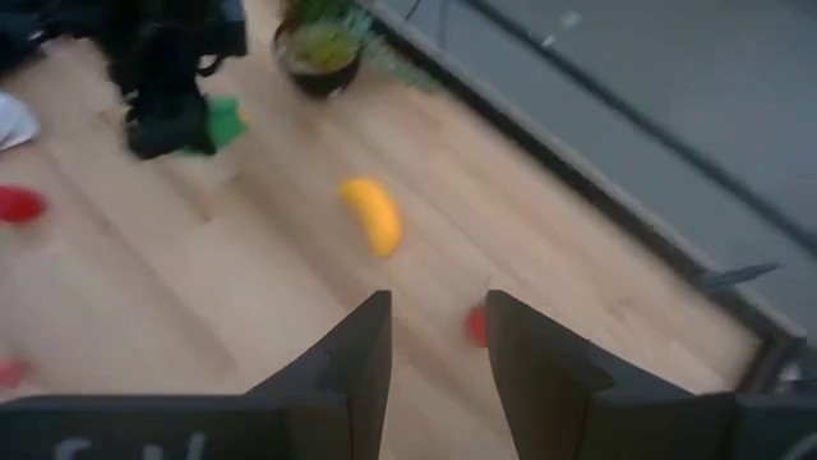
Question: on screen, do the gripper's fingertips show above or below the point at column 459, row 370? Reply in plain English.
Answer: In the camera image, the gripper's fingertips are above the point at column 459, row 370.

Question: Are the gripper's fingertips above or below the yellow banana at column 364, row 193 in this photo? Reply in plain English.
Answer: The gripper's fingertips appear below the yellow banana at column 364, row 193 in the photo.

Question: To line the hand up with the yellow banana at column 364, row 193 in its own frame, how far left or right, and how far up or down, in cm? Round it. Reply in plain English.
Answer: Aligning the claw with the yellow banana at column 364, row 193 in the gripper's own frame takes 5 centimetres left and 6 centimetres down.

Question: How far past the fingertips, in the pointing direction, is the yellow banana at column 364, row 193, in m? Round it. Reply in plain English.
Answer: To be level with the yellow banana at column 364, row 193, the gripper must still advance 0.32 metres.

